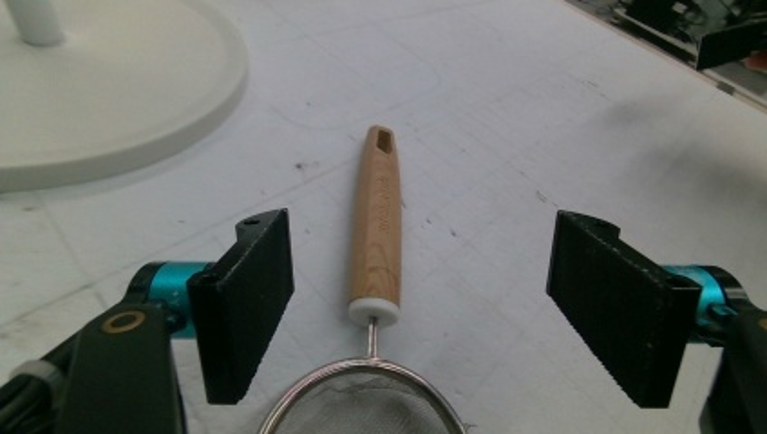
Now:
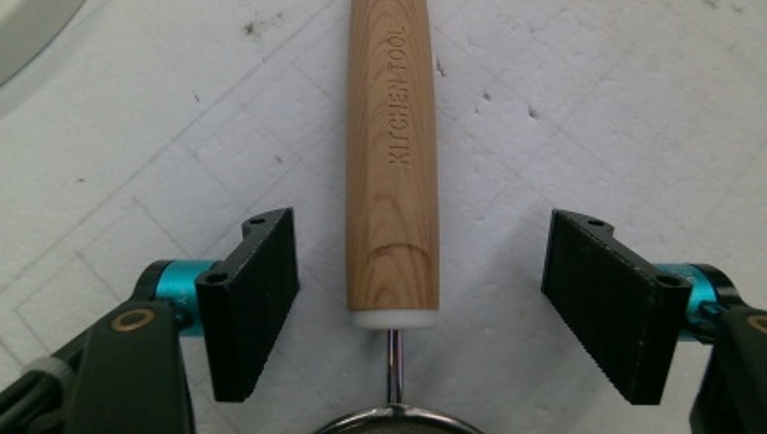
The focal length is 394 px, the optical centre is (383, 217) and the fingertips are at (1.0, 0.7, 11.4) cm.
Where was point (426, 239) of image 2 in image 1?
[396, 269]
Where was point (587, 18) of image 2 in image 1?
[482, 195]
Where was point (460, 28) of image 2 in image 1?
[415, 187]
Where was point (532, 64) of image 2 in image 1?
[453, 210]
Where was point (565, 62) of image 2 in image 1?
[470, 212]
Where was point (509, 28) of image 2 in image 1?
[441, 192]
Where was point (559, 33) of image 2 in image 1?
[467, 199]
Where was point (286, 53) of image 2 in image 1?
[318, 181]
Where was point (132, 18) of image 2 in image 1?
[232, 149]
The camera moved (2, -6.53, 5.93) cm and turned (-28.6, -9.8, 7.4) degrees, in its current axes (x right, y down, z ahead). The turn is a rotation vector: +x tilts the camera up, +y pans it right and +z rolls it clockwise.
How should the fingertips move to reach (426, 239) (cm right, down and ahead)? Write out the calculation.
Match in image 1: (396, 269)
Lens distortion: small
Corrected for the turn = (396, 269) rotated by (28.6, 9.8, -7.4) degrees = (462, 57)
Shift in y = 57 - 239 = -182 px
Pixels from centre = 57 - 217 = -160 px
Depth = (focal length * move down - pixels from centre * move ahead) / shift = (394 * (-6.53) - (-160) * 5.93) / (-182) = (-2572.82 - (-948.8)) / (-182) = -1624.02 / (-182) = 8.9 cm
Right of the camera = (x - centre x) * depth / focal length = (426 - 383) * 8.9 / 394 = 1.0 cm
Down from the camera = (y - centre y) * depth / focal length = (239 - 217) * 8.9 / 394 = 0.5 cm
Offset = (right, down, depth) - fingertips = (1.0, 0.5, 8.9) - (1.0, 0.7, 11.4) = (0.0, -0.2, -2.5) cm
Between the fingers? yes
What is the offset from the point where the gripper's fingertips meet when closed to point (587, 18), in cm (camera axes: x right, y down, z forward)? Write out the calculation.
Match in image 1: (482, 195)
Lens distortion: small
Corrected for the turn = (482, 195) rotated by (28.6, 9.8, -7.4) degrees = (567, -60)
Shift in y = -60 - 18 = -78 px
Pixels from centre = -60 - 217 = -277 px
Depth = (focal length * move down - pixels from centre * move ahead) / shift = (394 * (-6.53) - (-277) * 5.93) / (-78) = (-2572.82 - (-1642.61)) / (-78) = -930.21 / (-78) = 11.9 cm
Right of the camera = (x - centre x) * depth / focal length = (587 - 383) * 11.9 / 394 = 6.2 cm
Down from the camera = (y - centre y) * depth / focal length = (18 - 217) * 11.9 / 394 = -6.0 cm
Offset = (right, down, depth) - fingertips = (6.2, -6.0, 11.9) - (1.0, 0.7, 11.4) = (5.2, -6.7, 0.5) cm
Between the fingers? no
